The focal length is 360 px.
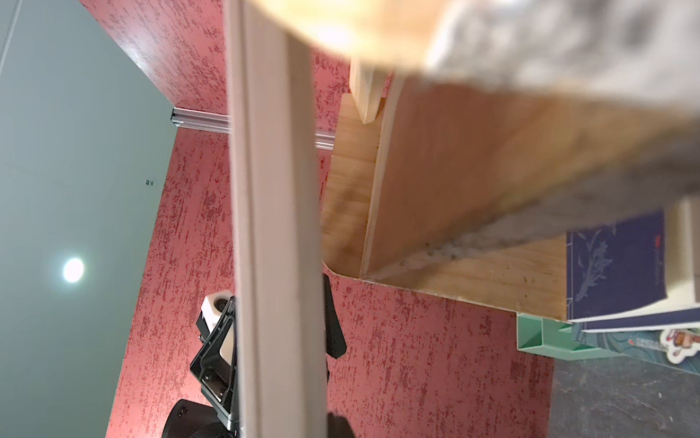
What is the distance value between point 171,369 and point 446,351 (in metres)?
0.649

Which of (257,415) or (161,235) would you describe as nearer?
(257,415)

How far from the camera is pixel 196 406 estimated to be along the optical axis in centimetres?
35.1

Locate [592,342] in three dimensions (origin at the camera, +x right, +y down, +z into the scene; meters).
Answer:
(0.218, 0.107, 0.361)

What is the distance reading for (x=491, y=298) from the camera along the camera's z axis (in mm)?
410

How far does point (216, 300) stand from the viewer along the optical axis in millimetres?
378

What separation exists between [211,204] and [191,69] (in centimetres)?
30.8

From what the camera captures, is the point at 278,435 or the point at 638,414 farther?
the point at 638,414

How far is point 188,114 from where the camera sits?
882 millimetres

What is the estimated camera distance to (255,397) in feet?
0.175

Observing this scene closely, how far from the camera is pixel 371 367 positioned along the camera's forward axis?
827 millimetres

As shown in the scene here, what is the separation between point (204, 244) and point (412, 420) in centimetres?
62.5

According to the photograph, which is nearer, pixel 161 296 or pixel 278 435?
pixel 278 435

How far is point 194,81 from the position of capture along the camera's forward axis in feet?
2.422

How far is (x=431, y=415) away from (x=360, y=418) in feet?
0.510

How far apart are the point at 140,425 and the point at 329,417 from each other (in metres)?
0.927

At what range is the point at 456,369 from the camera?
0.836 metres

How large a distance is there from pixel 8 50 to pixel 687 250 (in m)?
1.835

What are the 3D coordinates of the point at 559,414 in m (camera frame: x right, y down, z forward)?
(0.392, 0.349, 0.734)

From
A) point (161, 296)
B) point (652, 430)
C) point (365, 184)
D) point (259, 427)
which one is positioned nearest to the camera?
point (259, 427)

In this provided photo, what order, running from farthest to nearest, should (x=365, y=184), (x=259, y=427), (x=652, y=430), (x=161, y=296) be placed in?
(x=161, y=296) > (x=652, y=430) > (x=365, y=184) > (x=259, y=427)

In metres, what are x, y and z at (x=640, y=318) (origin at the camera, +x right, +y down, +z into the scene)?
(0.210, 0.070, 0.297)

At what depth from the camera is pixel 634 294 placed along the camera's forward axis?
280 millimetres
